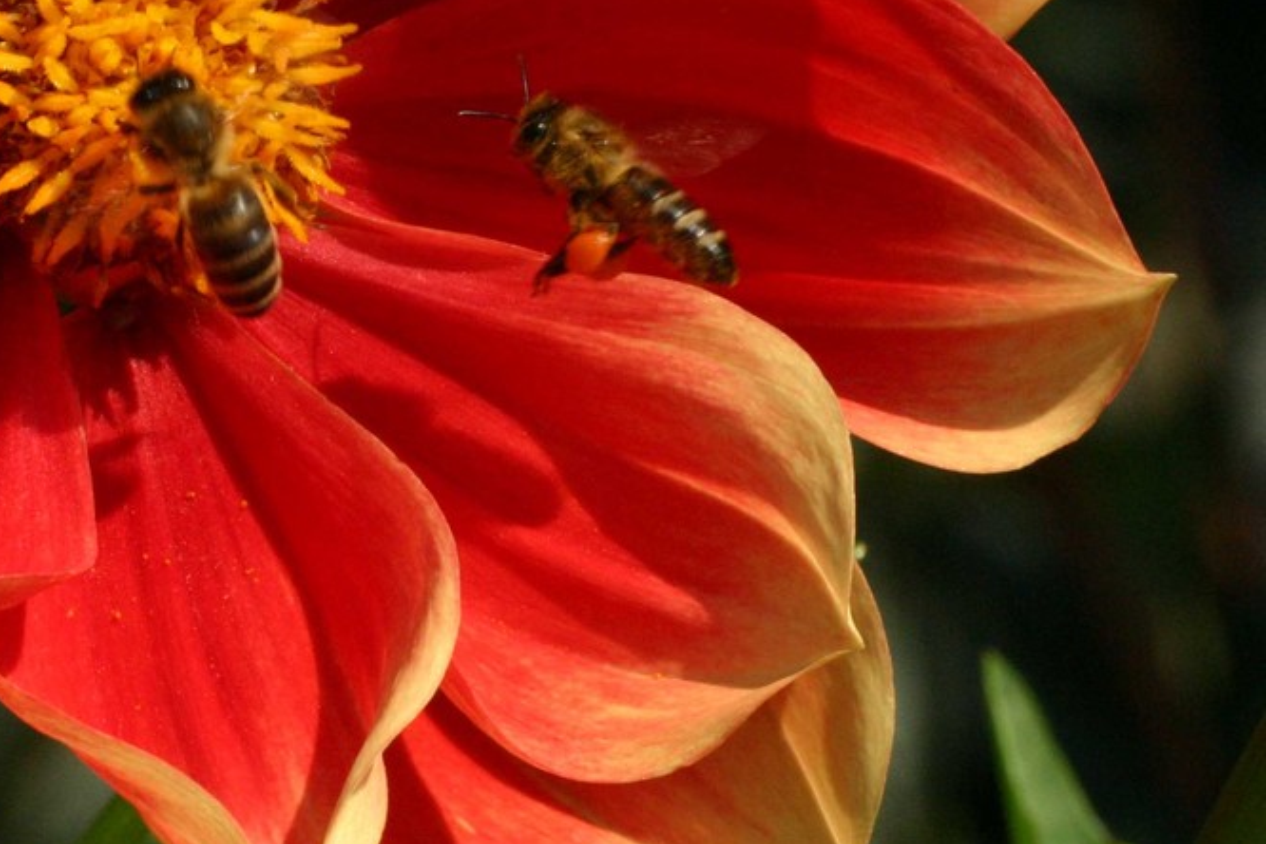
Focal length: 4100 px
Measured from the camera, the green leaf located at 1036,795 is 22 cm away.
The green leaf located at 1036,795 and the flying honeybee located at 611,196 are 4 cm apart.
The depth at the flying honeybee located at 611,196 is 20 cm.
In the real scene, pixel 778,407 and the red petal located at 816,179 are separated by 2 cm, point to point.
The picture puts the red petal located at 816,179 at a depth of 21 cm.
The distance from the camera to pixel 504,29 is 21 cm.
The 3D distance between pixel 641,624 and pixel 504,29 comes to 3 cm.
